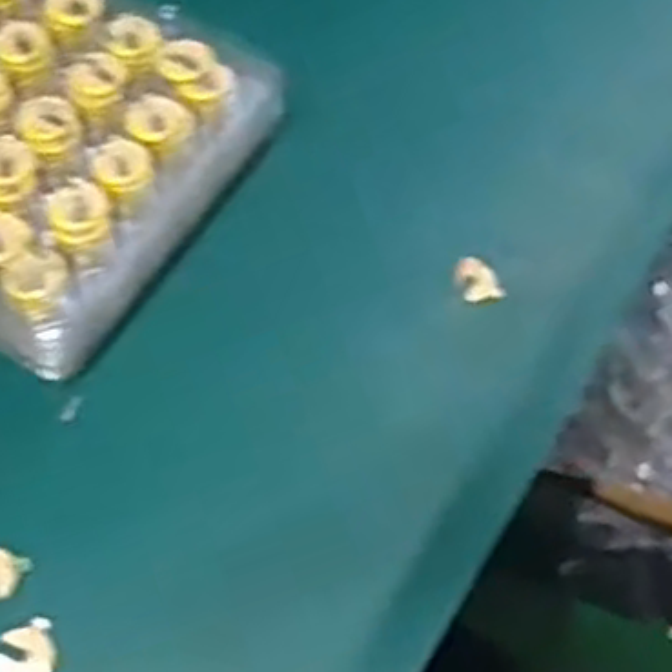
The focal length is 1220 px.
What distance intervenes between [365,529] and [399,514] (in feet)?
0.042

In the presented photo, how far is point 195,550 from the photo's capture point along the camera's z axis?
0.401 m

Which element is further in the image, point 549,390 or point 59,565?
point 549,390

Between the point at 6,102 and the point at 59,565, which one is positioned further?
the point at 6,102

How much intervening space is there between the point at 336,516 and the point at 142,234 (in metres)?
0.120

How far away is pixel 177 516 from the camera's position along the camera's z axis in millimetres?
406

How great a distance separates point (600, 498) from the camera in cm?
57.6

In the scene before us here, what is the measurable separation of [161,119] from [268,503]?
0.462 ft

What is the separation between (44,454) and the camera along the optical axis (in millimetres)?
406

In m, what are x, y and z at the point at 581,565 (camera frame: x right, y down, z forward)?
(0.112, 0.104, 0.569)

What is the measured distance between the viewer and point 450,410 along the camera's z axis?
43.7 cm

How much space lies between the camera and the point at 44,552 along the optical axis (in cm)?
39.0

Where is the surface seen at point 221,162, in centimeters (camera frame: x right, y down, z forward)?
(-4.3, -6.5, 45.4)

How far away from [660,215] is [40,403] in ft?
0.778

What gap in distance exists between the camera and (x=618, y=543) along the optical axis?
56.0cm

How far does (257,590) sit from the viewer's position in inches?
15.61

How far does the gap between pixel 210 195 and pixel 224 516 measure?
0.398 feet

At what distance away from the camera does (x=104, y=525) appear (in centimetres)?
39.8

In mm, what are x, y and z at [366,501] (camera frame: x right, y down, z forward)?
(10, 56, 419)

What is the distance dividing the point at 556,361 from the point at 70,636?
0.628ft
